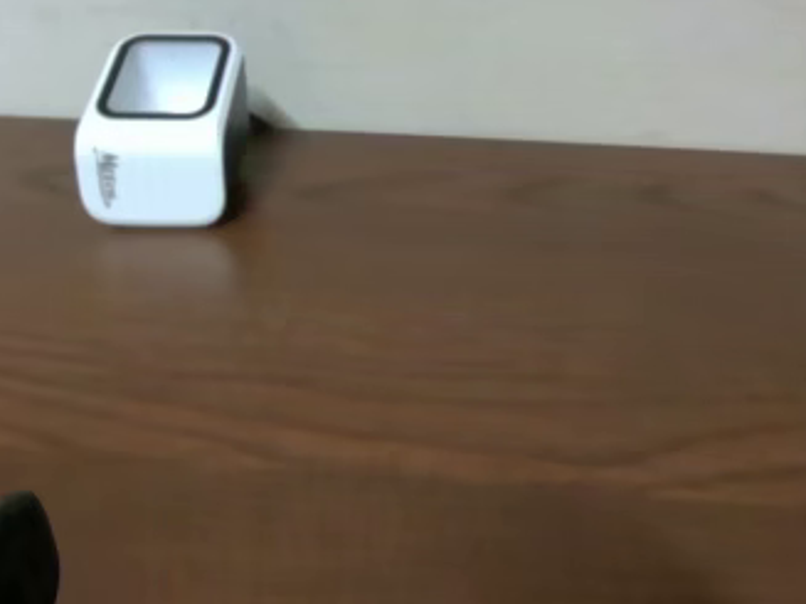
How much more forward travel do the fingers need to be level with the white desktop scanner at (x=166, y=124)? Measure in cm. 38.3 cm
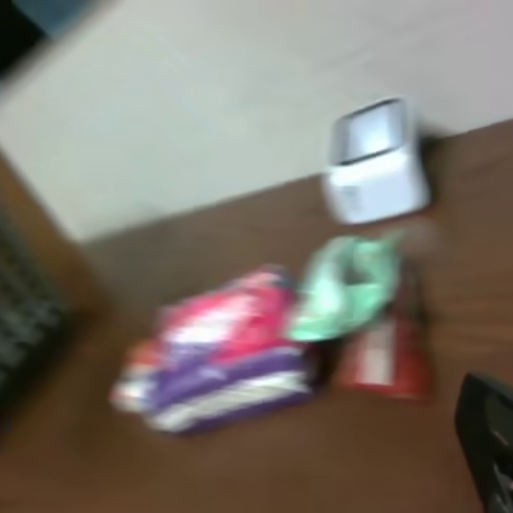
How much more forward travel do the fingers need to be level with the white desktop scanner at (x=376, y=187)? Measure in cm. 38.1 cm
